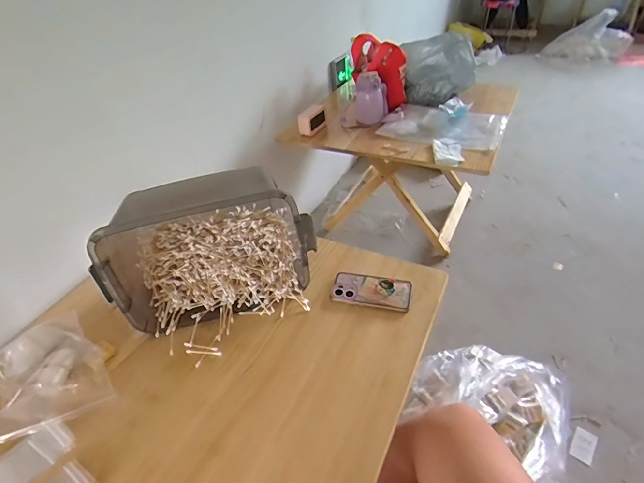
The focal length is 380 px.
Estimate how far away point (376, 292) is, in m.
0.78
